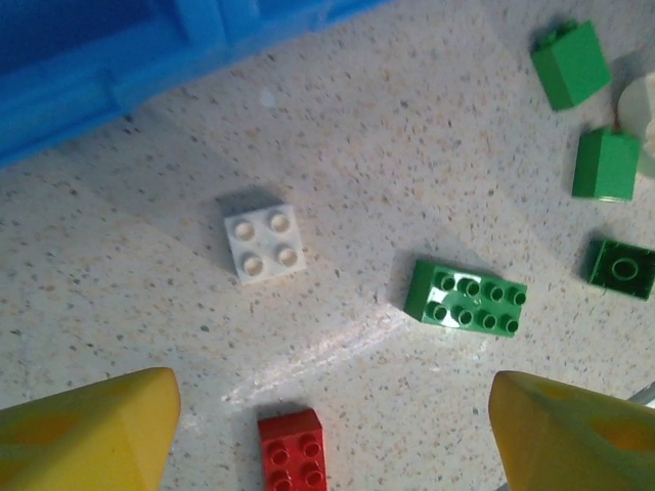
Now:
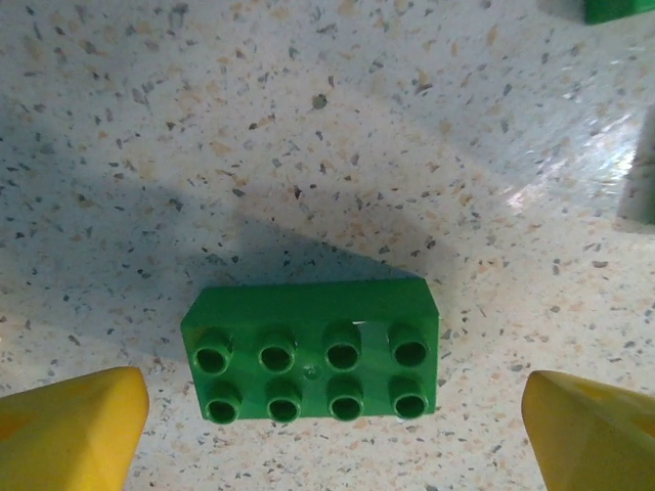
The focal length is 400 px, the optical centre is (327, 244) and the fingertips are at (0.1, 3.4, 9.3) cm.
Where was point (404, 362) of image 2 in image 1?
[517, 303]
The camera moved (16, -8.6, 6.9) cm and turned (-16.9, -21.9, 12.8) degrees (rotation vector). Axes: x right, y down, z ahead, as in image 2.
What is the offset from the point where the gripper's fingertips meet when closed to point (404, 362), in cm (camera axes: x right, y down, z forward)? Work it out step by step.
Same point in image 1: (517, 303)
Lens distortion: small
Corrected for the turn = (517, 303) rotated by (16.9, 21.9, -12.8) degrees = (764, 102)
Shift in x = 764 - 404 = 360 px
Pixels from centre = 764 - 327 = 437 px
Depth = (focal length × move right - pixels from centre × move ahead) / shift = (400 × 16 - 437 × 6.9) / 360 = (6400 - 3015.3) / 360 = 3384.7 / 360 = 9.4 cm
Right of the camera = (x - centre x) × depth / focal length = (404 - 327) × 9.4 / 400 = 1.8 cm
Down from the camera = (y - centre y) × depth / focal length = (362 - 244) × 9.4 / 400 = 2.8 cm
Offset = (right, down, depth) - fingertips = (1.8, 2.8, 9.4) - (0.1, 3.4, 9.3) = (1.7, -0.6, 0.1) cm
Between the fingers? yes
